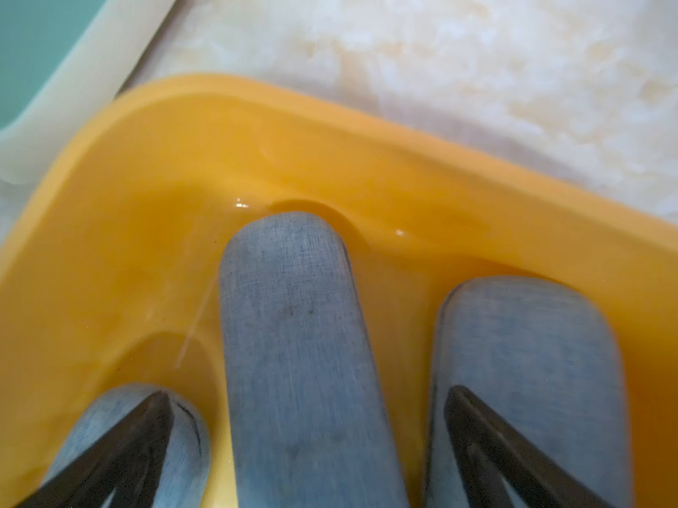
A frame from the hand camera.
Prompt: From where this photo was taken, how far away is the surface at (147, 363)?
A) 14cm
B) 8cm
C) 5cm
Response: A

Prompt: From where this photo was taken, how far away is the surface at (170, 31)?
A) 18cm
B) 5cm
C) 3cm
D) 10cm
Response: A

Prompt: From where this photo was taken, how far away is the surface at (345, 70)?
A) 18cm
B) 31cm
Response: A

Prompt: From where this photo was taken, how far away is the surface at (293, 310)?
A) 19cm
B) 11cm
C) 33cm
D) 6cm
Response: B

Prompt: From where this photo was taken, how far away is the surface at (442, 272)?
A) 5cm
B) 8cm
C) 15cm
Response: C

